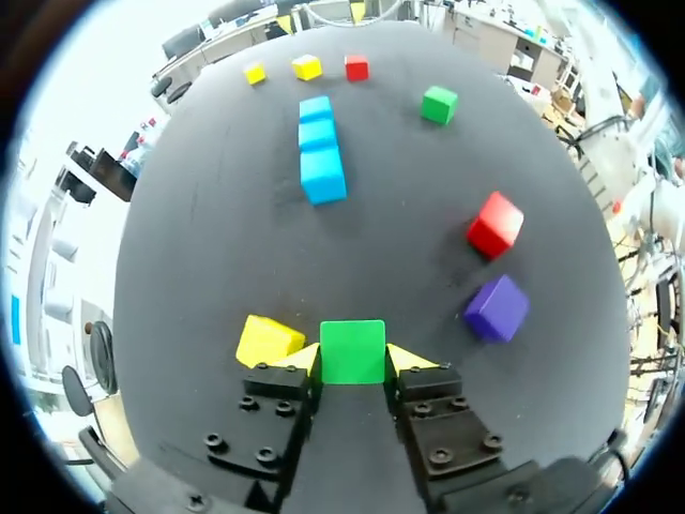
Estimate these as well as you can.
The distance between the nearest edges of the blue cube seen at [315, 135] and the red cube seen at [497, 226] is 4.7 in.
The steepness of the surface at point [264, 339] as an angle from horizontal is 3°.
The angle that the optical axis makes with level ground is 70°.
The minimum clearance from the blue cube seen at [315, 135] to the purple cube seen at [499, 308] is 6.0 in.
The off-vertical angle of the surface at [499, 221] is 89°.
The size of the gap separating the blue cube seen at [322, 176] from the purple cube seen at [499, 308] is 4.6 in.
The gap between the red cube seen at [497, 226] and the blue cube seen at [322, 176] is 3.7 in.
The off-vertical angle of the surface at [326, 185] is 5°.
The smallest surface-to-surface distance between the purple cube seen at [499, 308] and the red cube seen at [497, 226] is 0.8 in.
